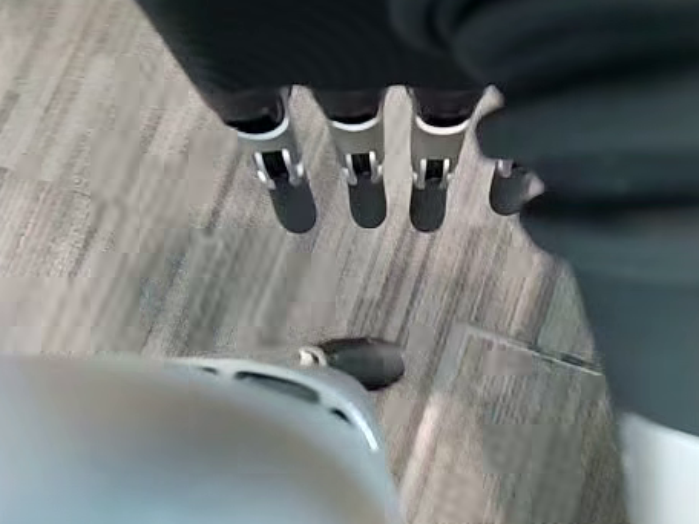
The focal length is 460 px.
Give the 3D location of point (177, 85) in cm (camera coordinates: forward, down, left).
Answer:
(61.7, -22.3, 21.5)

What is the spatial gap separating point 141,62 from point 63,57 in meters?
0.097

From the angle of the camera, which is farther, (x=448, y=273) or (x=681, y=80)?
(x=448, y=273)

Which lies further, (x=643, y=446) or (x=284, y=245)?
(x=284, y=245)

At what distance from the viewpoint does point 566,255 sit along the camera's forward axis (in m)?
0.064

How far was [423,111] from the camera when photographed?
13.2cm

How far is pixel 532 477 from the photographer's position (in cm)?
54.4

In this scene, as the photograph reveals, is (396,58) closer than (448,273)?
Yes

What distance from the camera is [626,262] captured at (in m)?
0.057

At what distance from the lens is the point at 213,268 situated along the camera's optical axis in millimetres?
594

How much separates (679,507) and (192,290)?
0.580 meters

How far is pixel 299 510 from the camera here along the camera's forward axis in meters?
0.127

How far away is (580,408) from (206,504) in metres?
0.550

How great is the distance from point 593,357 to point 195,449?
55.2 centimetres

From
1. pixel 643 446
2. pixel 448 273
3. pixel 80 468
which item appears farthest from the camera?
pixel 448 273

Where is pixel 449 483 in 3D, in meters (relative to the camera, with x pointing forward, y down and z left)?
(0.550, 0.268, -0.122)

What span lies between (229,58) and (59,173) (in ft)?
2.072

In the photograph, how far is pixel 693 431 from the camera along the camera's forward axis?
0.202ft

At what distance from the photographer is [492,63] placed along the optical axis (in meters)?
0.061

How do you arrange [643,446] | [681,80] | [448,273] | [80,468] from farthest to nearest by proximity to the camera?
[448,273] > [80,468] > [643,446] > [681,80]

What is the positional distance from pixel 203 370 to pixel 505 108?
15.4cm

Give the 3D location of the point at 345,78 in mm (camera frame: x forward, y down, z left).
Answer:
(86, -34, 0)

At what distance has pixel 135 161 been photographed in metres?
0.612
